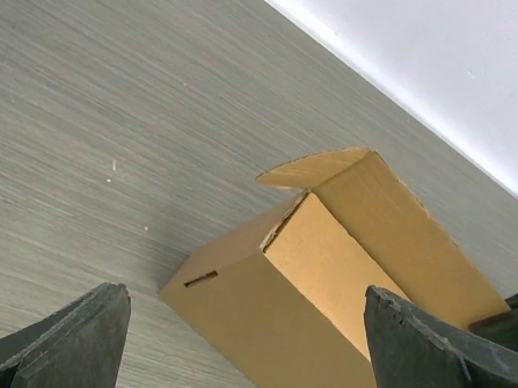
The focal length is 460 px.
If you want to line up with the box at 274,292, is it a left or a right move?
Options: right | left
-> right
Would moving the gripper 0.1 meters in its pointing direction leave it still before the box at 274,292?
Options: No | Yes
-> No
